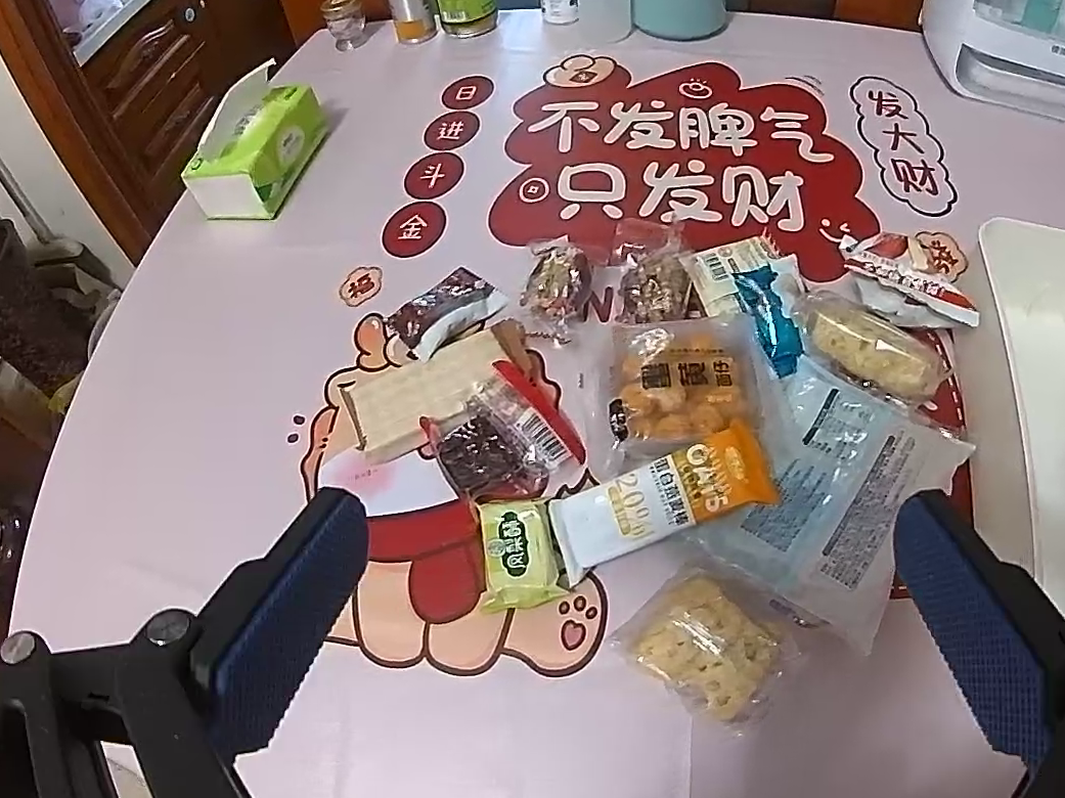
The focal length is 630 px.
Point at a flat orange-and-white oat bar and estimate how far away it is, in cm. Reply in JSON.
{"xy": [675, 499], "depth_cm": 31.7}
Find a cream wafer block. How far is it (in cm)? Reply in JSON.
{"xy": [425, 407], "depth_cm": 37.8}
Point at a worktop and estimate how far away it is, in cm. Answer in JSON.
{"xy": [220, 402], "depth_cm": 39.7}
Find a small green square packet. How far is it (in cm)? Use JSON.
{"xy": [519, 550], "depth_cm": 32.4}
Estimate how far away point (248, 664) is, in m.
0.065
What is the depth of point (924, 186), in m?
0.513
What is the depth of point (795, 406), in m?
0.370
